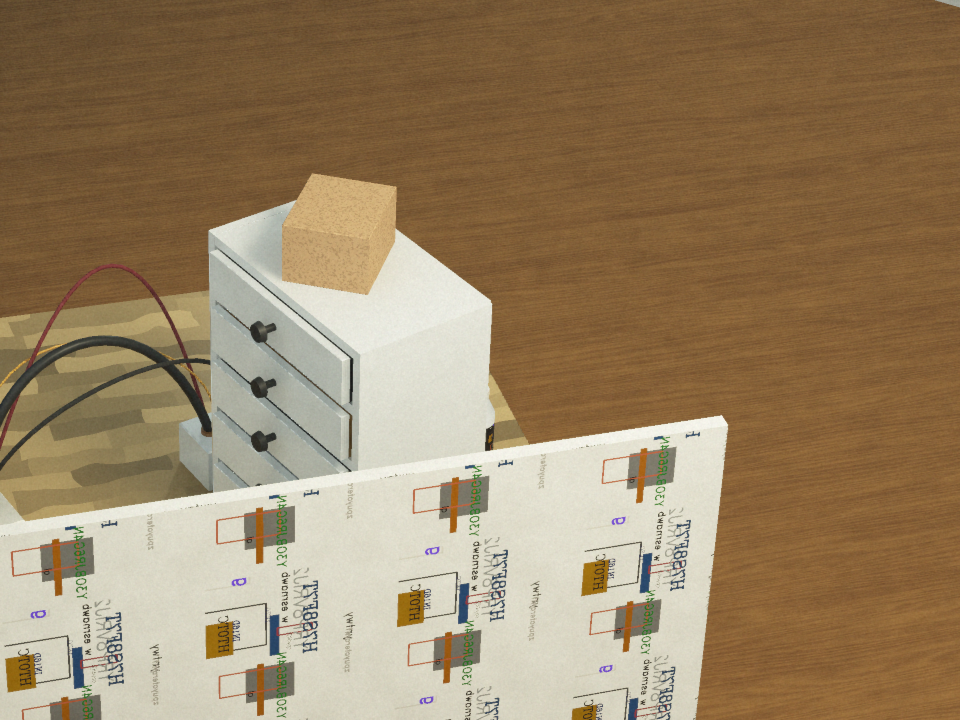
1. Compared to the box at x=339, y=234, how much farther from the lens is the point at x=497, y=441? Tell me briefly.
Roughly 53 cm farther from the camera.
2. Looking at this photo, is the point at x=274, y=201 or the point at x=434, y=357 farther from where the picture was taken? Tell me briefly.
That would be the point at x=274, y=201.
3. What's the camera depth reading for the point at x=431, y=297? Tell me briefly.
347 cm.
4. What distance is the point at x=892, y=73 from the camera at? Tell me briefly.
About 654 cm from the camera.
